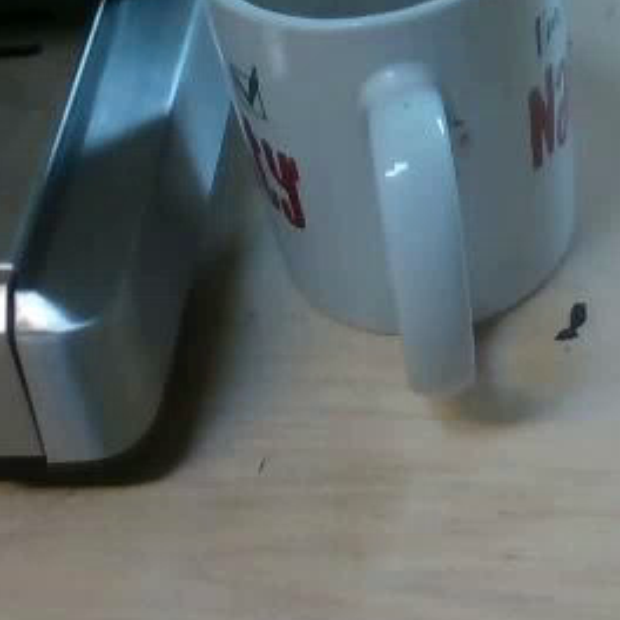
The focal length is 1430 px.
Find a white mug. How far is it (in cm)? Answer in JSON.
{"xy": [402, 132], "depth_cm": 29.1}
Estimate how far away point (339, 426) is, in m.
0.353
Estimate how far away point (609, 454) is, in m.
0.336
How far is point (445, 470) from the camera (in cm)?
34.0
